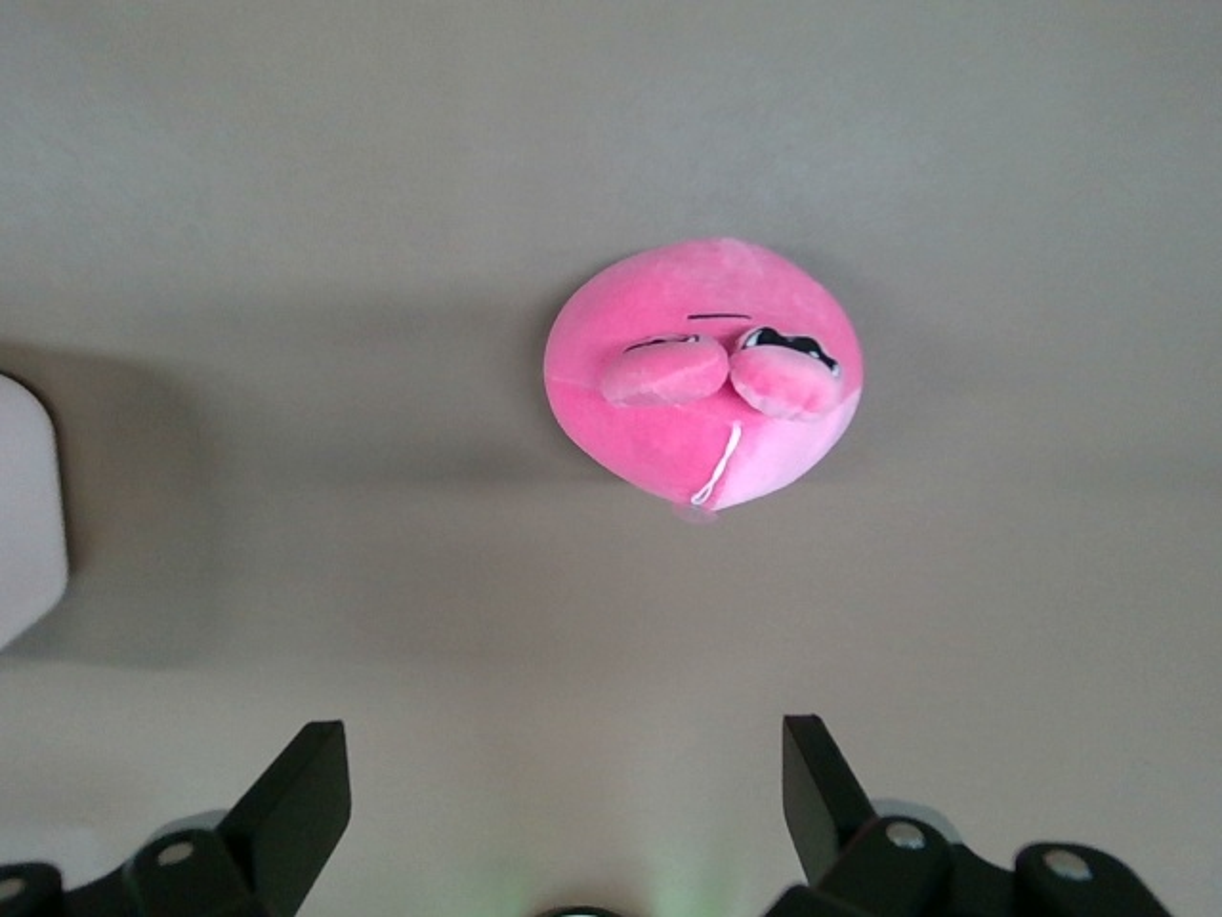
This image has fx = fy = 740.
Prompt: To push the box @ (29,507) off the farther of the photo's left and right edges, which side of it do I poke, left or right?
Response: left

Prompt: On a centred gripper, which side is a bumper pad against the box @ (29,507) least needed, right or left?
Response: right

